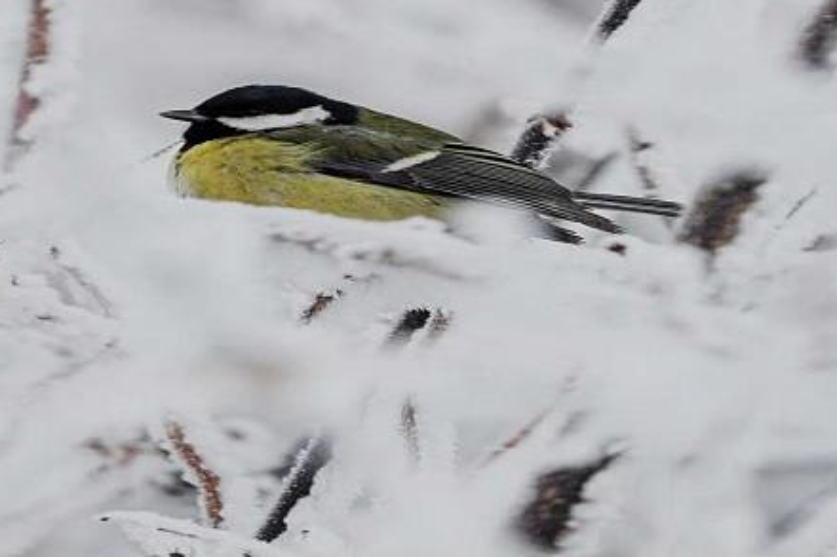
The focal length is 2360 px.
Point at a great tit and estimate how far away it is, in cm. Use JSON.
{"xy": [362, 162], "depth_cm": 60.4}
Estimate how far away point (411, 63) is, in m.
0.616
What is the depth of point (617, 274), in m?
0.533
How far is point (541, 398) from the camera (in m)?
0.549
